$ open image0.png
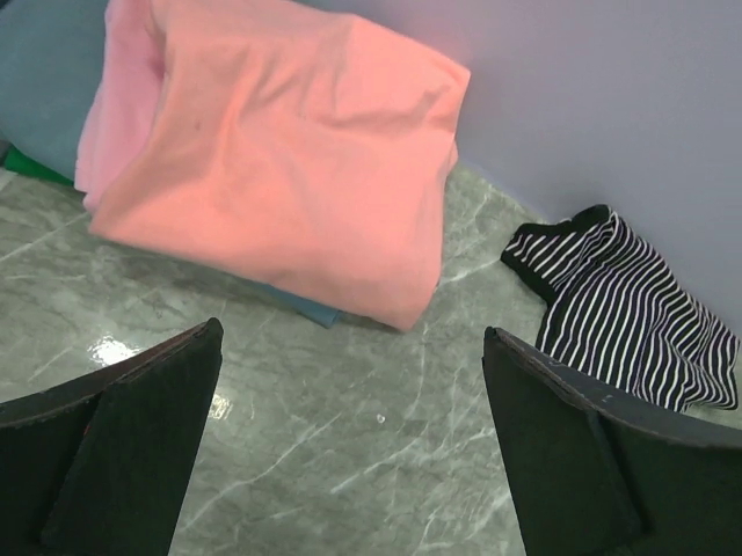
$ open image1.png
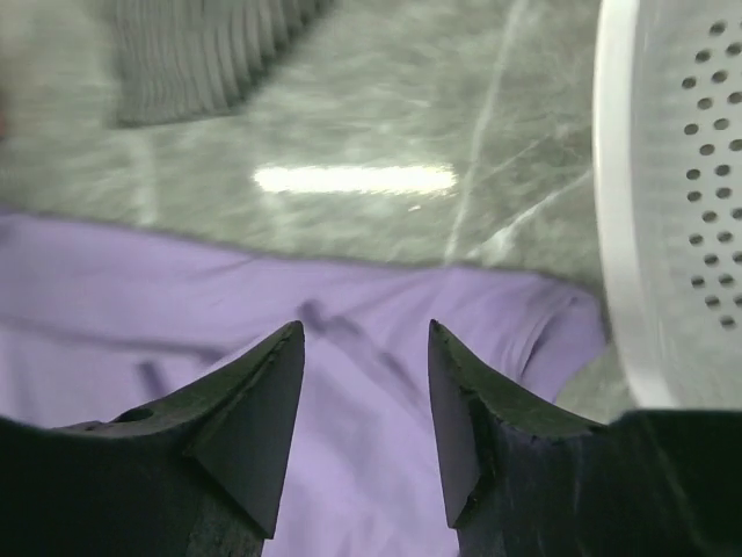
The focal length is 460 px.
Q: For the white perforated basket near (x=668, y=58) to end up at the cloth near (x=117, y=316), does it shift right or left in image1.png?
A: left
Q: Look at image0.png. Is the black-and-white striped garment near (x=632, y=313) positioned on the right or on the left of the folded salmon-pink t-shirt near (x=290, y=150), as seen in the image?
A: right
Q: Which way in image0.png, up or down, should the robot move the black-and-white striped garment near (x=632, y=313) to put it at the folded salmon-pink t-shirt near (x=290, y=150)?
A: up
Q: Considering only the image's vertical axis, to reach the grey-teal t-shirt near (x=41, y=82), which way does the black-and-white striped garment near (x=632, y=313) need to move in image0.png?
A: up
